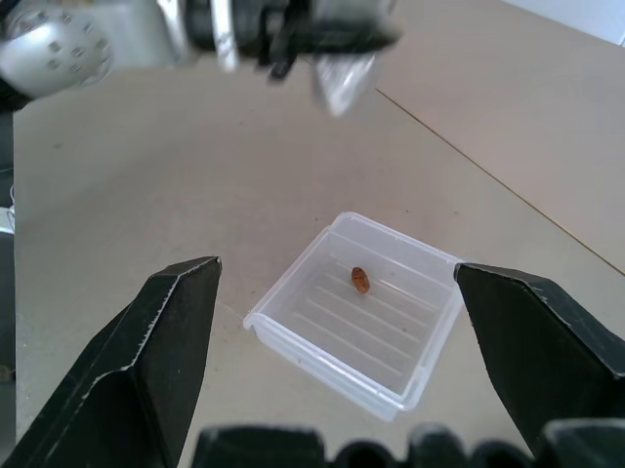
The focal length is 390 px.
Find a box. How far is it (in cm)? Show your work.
Pixel: (356, 313)
Opposite edges: (295, 259), (441, 352)
Size in the image = √((441 - 295)² + (352 - 259)²) = 173 px
Real size ≈ 10.8 cm
Distance = focal length · real size / size in the image = 390 · 10.8 / 173 = 24.3 cm
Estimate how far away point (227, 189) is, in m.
0.343
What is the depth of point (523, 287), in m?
0.075
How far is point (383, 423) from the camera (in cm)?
21.5
